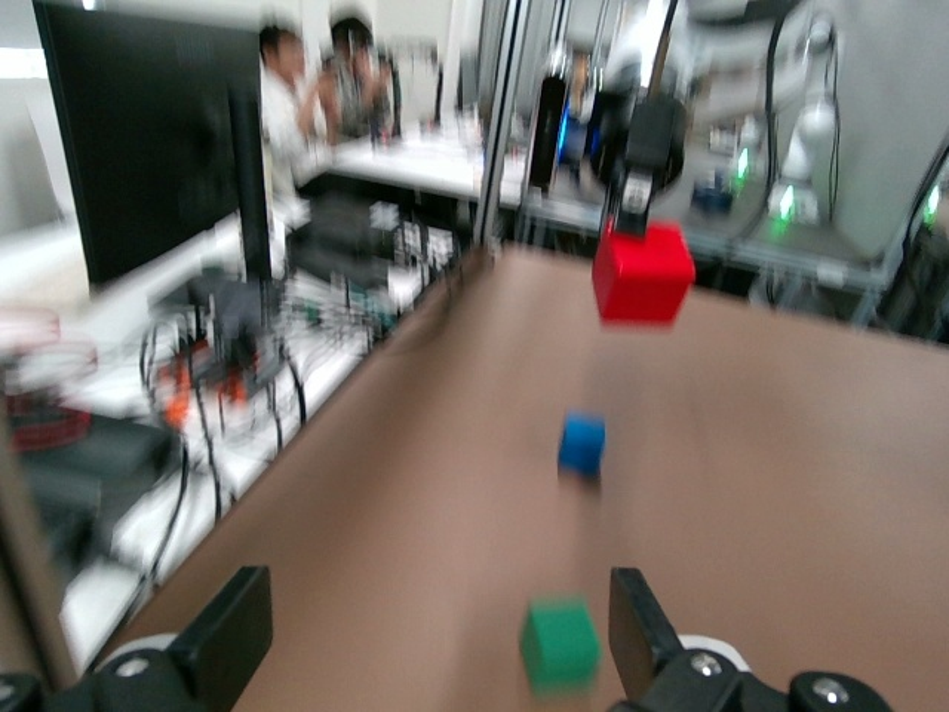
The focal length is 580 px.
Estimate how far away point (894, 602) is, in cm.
59.7
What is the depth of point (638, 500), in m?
0.68
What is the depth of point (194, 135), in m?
0.83
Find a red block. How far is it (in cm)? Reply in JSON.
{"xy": [644, 275], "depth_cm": 40.0}
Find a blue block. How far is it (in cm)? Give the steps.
Position in the image: (584, 430)
Edge pixels: (577, 470), (587, 416)
Apparent span = sqrt((587 - 577)^2 + (470 - 416)^2) = 55 px
Real span ≈ 6.9 cm
Distance from the camera = focal length * real span / apparent span = 580 * 6.9 / 55 = 72.8 cm
